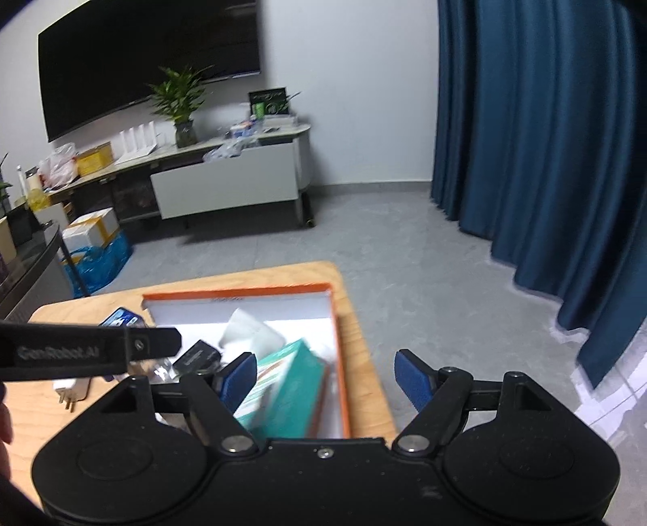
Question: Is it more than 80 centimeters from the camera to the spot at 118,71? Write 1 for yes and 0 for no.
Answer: 1

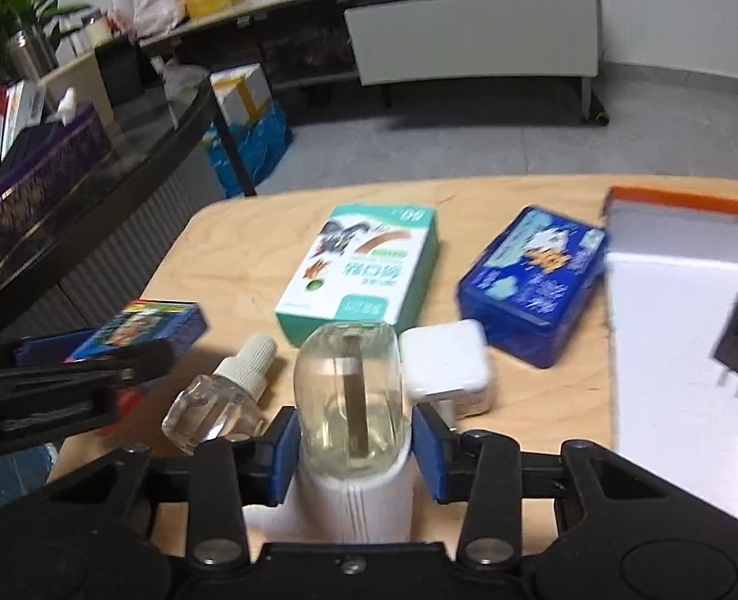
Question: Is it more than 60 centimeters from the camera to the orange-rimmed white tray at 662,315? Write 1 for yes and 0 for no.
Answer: 0

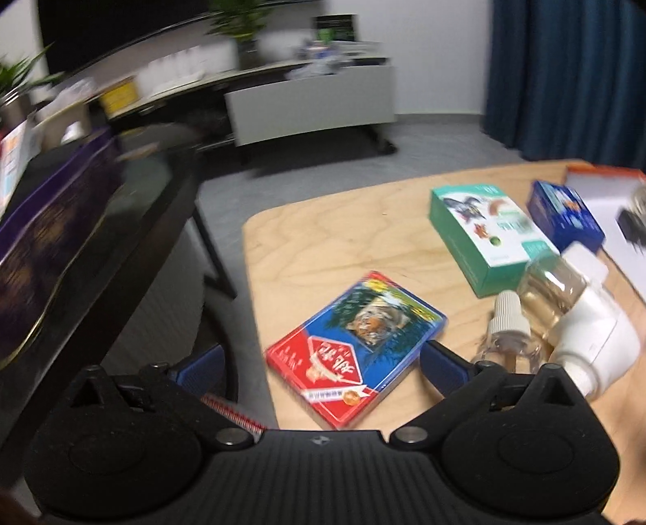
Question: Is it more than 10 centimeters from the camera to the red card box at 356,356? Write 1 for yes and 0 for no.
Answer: 1

